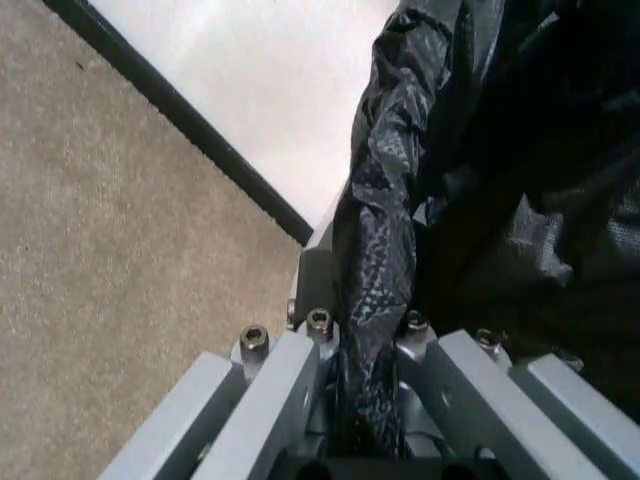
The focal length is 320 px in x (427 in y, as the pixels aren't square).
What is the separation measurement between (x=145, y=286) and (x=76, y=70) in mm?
238

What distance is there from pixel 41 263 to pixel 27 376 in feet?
0.314

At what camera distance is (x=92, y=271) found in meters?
0.418

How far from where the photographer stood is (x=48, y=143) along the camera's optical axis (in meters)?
0.402

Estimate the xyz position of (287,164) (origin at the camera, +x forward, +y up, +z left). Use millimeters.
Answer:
(556, 102, 51)

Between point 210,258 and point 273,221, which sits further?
point 273,221

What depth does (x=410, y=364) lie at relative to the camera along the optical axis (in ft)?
0.300

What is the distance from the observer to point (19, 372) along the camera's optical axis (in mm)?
354

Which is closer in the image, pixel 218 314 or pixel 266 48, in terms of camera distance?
pixel 266 48

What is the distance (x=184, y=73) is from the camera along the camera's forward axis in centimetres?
46.2

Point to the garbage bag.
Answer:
(480, 200)

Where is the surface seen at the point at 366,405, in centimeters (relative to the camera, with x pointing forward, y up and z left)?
(8.7, -3.2, -1.3)

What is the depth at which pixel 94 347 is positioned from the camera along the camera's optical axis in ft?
1.341

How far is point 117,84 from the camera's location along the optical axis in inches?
18.68

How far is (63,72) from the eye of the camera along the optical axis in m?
0.425

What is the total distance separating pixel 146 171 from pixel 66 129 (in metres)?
0.102

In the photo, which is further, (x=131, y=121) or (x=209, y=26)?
(x=131, y=121)

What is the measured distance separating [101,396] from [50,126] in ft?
0.863
